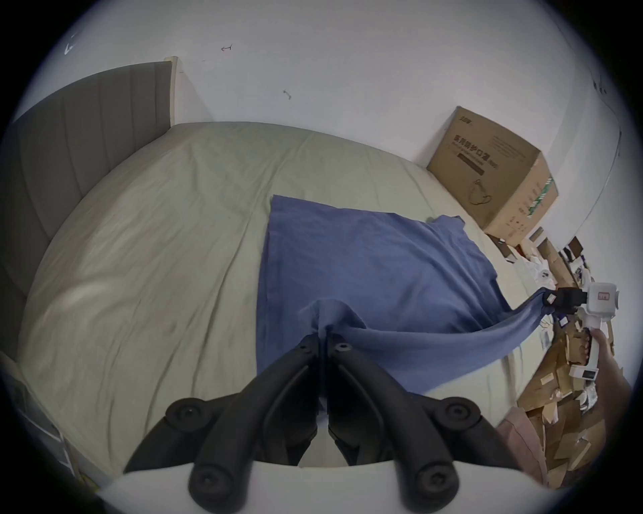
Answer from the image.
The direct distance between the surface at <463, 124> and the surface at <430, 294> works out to 110 cm.
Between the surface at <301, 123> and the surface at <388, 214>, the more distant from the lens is the surface at <301, 123>.
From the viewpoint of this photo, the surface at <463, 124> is 70 cm away.
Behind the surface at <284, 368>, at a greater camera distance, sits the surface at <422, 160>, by 93 cm.
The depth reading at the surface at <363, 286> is 28 cm.
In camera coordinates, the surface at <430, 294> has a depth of 31 cm.
